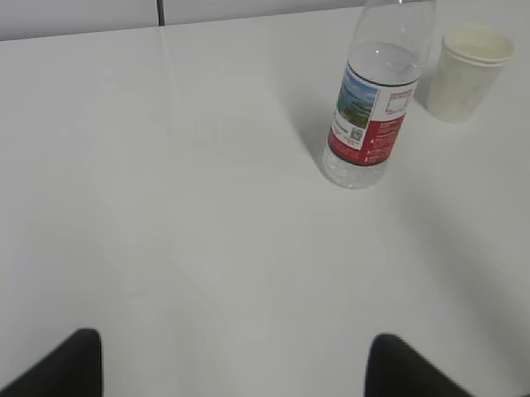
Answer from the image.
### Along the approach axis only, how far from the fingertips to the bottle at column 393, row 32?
11.8 inches.

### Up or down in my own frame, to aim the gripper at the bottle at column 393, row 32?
Up.

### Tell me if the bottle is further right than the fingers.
Yes.

